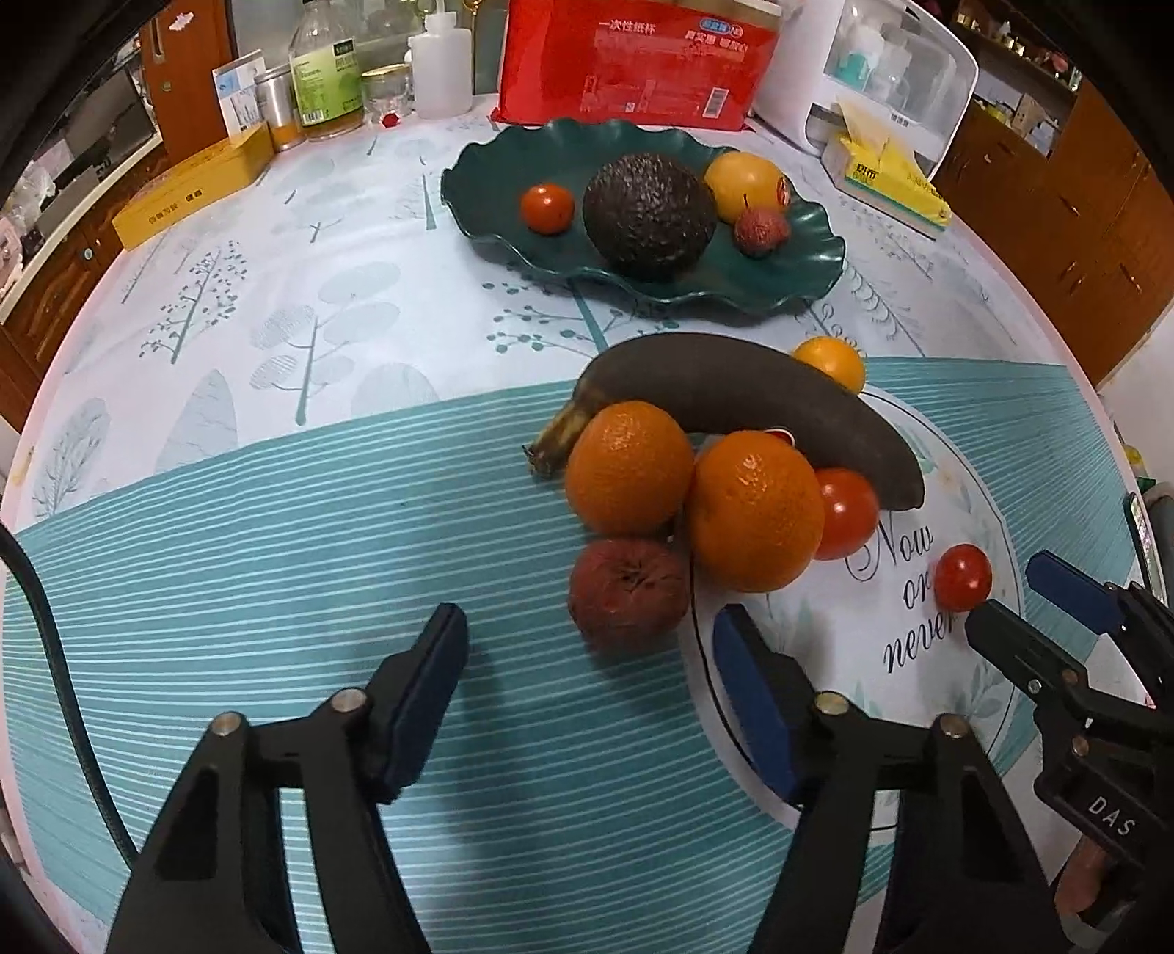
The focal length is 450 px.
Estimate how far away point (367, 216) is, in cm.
22.1
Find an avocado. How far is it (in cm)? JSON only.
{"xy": [650, 213], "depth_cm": 15.7}
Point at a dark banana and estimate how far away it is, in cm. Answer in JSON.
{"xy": [734, 396], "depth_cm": 14.3}
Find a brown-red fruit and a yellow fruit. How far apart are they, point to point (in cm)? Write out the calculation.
Brown-red fruit: at (628, 595), depth ~ 11.0 cm
Yellow fruit: at (742, 183), depth ~ 20.3 cm
Offset across the image ~ 22.1 cm
Depth offset = 20.3 - 11.0 = 9.3 cm
Distance = sqrt(offset across the image**2 + depth offset**2) = sqrt(22.1**2 + 9.3**2) = 24.0 cm
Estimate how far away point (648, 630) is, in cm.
11.1
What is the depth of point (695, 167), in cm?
26.9
